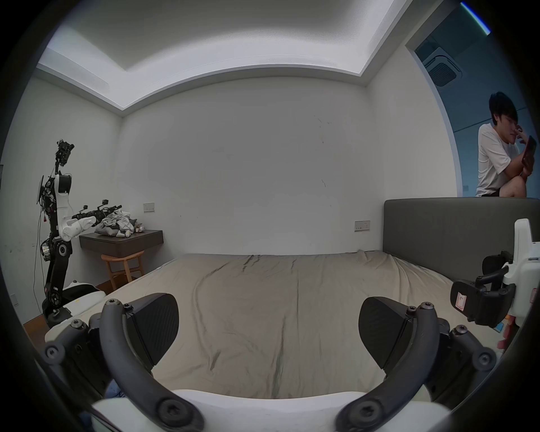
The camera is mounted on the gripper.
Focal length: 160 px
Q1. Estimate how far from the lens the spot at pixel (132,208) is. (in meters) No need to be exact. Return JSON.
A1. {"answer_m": 1.4}

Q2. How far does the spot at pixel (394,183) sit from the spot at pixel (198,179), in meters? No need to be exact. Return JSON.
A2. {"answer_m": 1.8}

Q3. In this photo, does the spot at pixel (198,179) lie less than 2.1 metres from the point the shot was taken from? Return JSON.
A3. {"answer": true}

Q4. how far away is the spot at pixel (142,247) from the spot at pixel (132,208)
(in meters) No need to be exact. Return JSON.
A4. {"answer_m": 0.7}

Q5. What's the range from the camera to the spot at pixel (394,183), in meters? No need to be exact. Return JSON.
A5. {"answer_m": 1.2}

